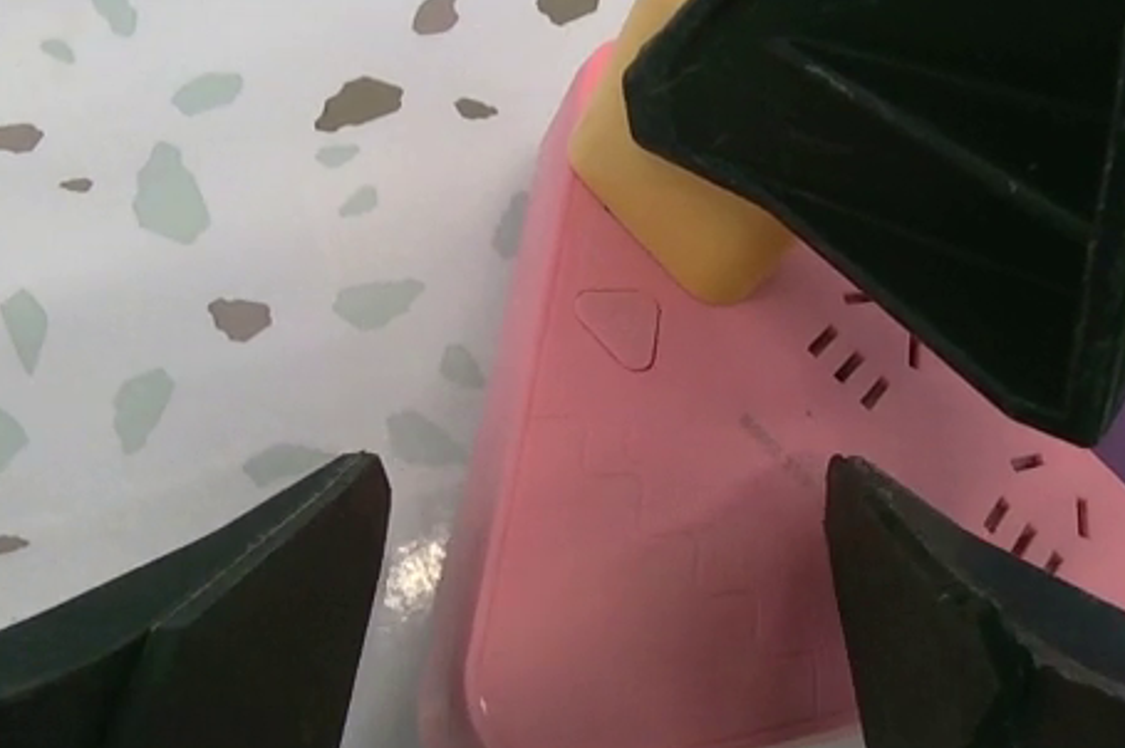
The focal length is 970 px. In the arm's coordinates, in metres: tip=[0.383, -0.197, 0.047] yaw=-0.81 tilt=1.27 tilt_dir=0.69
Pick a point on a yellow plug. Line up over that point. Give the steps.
Yellow plug: at (722, 246)
Going straight down, the gripper lands at: (604, 477)
Gap right in the picture ≈ 0.015 m
Gap up in the picture ≈ 0.033 m
Picture right, in the arm's axes = (cos(yaw), sin(yaw)) = (cos(-0.81), sin(-0.81)) = (0.689, -0.724)
Picture up, in the arm's axes = (-sin(yaw), cos(yaw)) = (0.724, 0.689)
Move = gap right · picture right + gap up · picture up = 0.015 · (0.689, -0.724) + 0.033 · (0.724, 0.689) = (0.034, 0.012) m
Target = tip + move = (0.383, -0.197) + (0.034, 0.012) = (0.417, -0.185) m
Length of the move = √(0.034² + 0.012²) = 0.036 m
Lined up already (within 0.02 m)? 0.036 ≥ 0.02, so no
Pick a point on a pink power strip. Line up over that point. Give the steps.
Pink power strip: at (638, 620)
Going straight down, the gripper lands at: (604, 477)
Gap right in the picture ≈ 0.004 m
Gap up in the picture ≈ -0.022 m
Picture right, in the arm's axes = (cos(yaw), sin(yaw)) = (cos(-0.81), sin(-0.81)) = (0.689, -0.724)
Picture up, in the arm's axes = (-sin(yaw), cos(yaw)) = (0.724, 0.689)
Move = gap right · picture right + gap up · picture up = 0.004 · (0.689, -0.724) + (-0.022) · (0.724, 0.689) = (-0.013, -0.018) m
Target = tip + move = (0.383, -0.197) + (-0.013, -0.018) = (0.370, -0.215) m
Length of the move = √((-0.013)² + (-0.018)²) = 0.022 m
Lined up already (within 0.02 m)? 0.022 ≥ 0.02, so no
